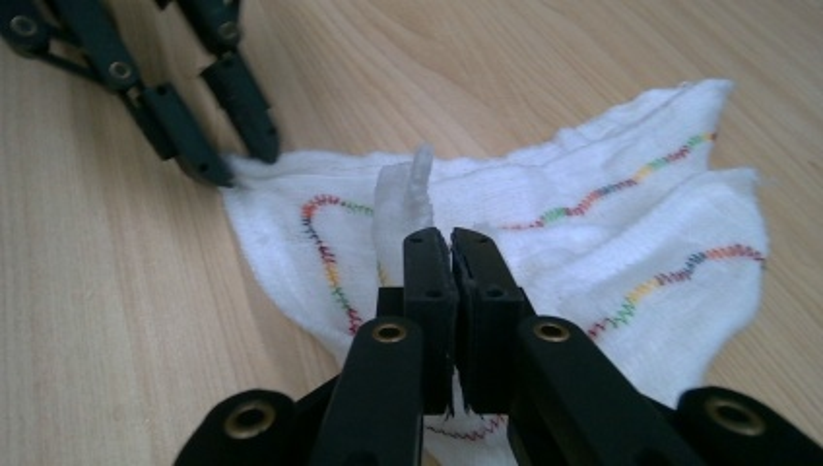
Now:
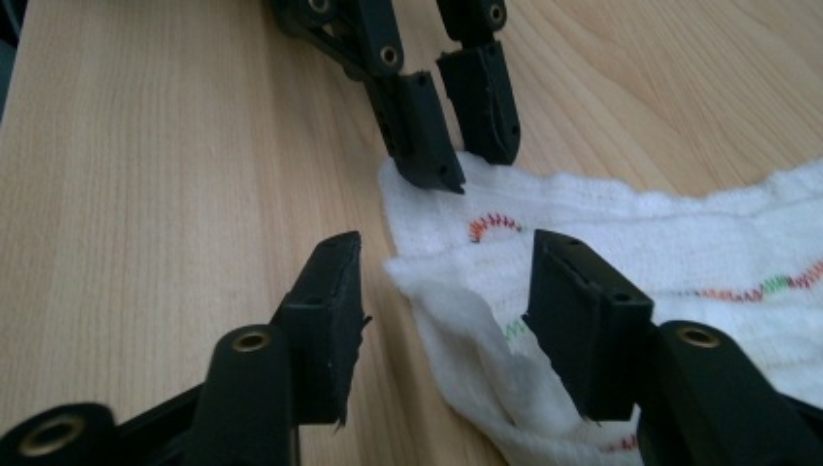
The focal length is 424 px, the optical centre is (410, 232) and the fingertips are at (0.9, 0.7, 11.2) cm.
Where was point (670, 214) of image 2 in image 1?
[470, 172]
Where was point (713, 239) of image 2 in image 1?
[504, 186]
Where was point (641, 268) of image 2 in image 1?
[446, 220]
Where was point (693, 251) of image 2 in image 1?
[488, 198]
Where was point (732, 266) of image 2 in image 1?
[519, 205]
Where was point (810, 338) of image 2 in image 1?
[572, 249]
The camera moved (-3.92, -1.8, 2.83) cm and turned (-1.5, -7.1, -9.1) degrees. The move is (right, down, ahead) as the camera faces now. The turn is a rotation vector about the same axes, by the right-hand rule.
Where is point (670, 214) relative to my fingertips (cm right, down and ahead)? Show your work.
Match in image 1: (470, 172)
Lens distortion: small
With the camera's turn undone = (470, 172) rotated by (1.5, 7.1, 9.1) degrees = (535, 174)
Disparity in x = 535 - 670 = -135 px
Pixels from centre = 535 - 410 = 125 px
Depth = (focal length * move right - pixels from centre * move ahead) / disparity = (424 * (-3.92) - 125 * 2.83) / (-135) = (-1662.08 - 353.75) / (-135) = -2015.83 / (-135) = 14.9 cm
Right of the camera = (x - centre x) * depth / focal length = (670 - 410) * 14.9 / 424 = 9.1 cm
Down from the camera = (y - centre y) * depth / focal length = (214 - 232) * 14.9 / 424 = -0.6 cm
Offset = (right, down, depth) - fingertips = (9.1, -0.6, 14.9) - (0.9, 0.7, 11.2) = (8.2, -1.3, 3.7) cm
Between the fingers? no
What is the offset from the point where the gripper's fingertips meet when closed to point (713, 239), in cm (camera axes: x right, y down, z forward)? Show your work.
Match in image 1: (504, 186)
Lens distortion: small
With the camera's turn undone = (504, 186) rotated by (1.5, 7.1, 9.1) degrees = (568, 193)
Disparity in x = 568 - 713 = -145 px
Pixels from centre = 568 - 410 = 158 px
Depth = (focal length * move right - pixels from centre * move ahead) / disparity = (424 * (-3.92) - 158 * 2.83) / (-145) = (-1662.08 - 447.14) / (-145) = -2109.22 / (-145) = 14.5 cm
Right of the camera = (x - centre x) * depth / focal length = (713 - 410) * 14.5 / 424 = 10.4 cm
Down from the camera = (y - centre y) * depth / focal length = (239 - 232) * 14.5 / 424 = 0.2 cm
Offset = (right, down, depth) - fingertips = (10.4, 0.2, 14.5) - (0.9, 0.7, 11.2) = (9.5, -0.5, 3.3) cm
Between the fingers? no
